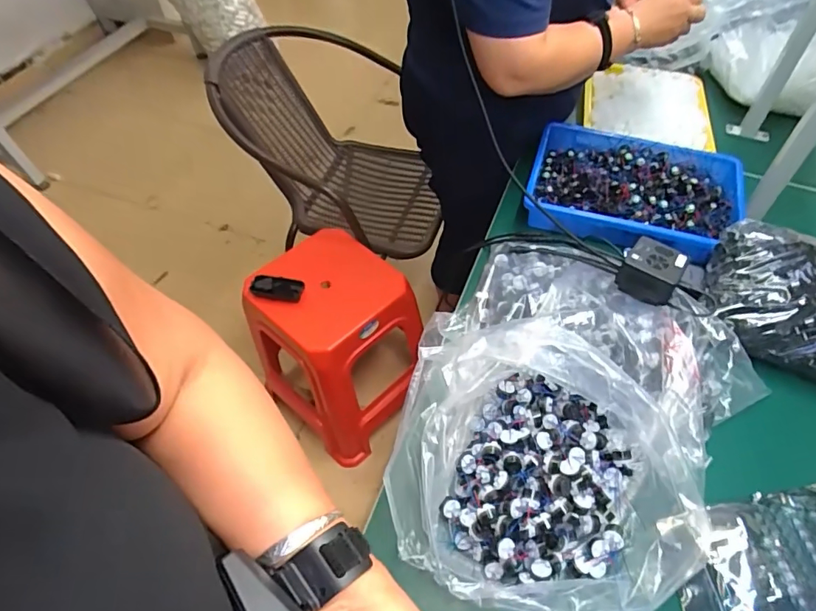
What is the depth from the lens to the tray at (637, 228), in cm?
87.3
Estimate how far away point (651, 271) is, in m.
0.653
